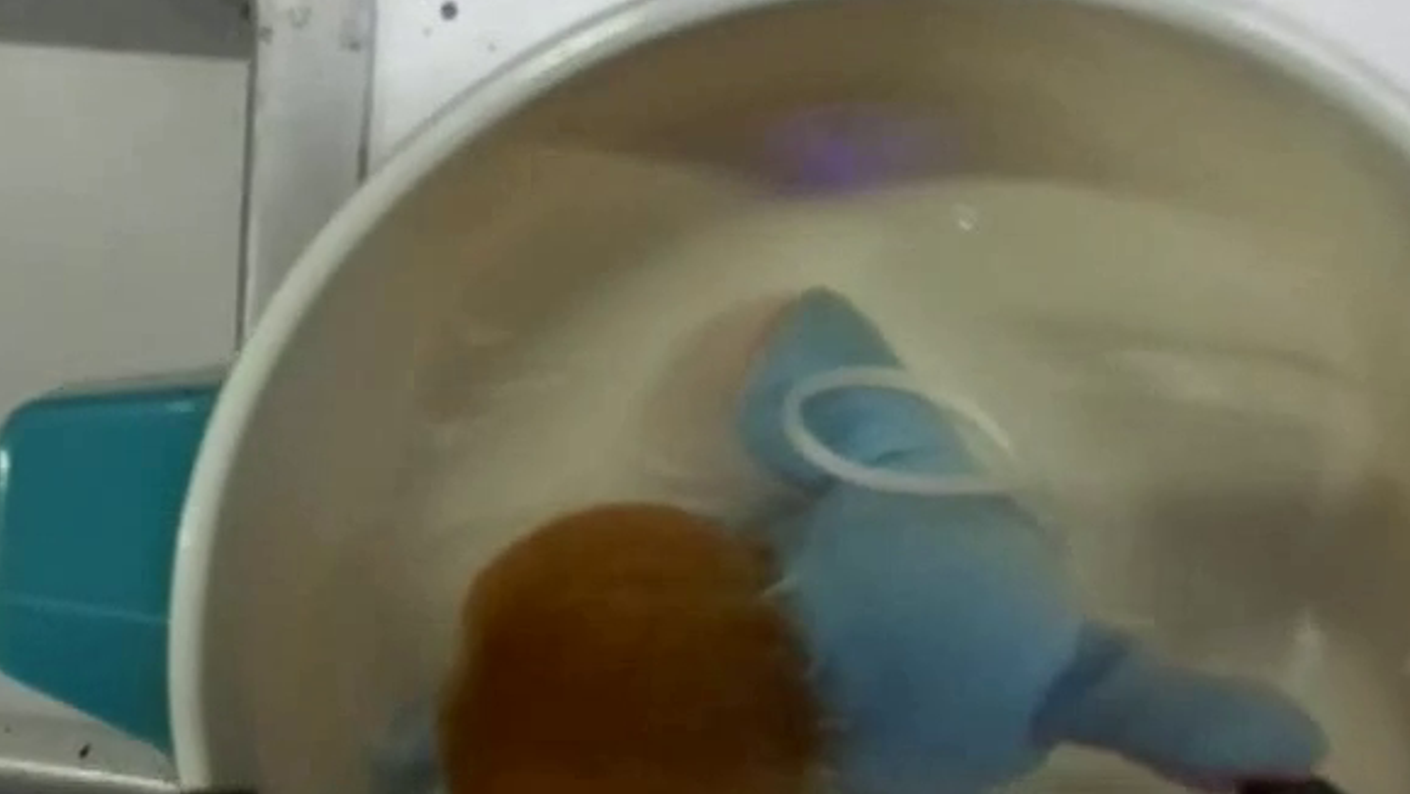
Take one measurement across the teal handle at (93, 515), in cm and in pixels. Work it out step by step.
Actual size ≈ 3.1 cm
Endpoints: (69, 704), (110, 388)
Size in pixels = sqrt((110 - 69)^2 + (704 - 388)^2) = 319 px
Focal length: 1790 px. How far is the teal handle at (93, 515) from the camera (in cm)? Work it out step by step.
Depth = focal length * actual size / size in pixels = 1790 * 3.1 / 319 = 17.4 cm
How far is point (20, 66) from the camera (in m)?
0.293
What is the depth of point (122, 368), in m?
0.304
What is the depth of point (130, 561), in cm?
17.0
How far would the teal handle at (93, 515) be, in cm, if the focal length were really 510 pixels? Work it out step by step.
Depth = focal length * actual size / size in pixels = 510 * 3.1 / 319 = 5.0 cm
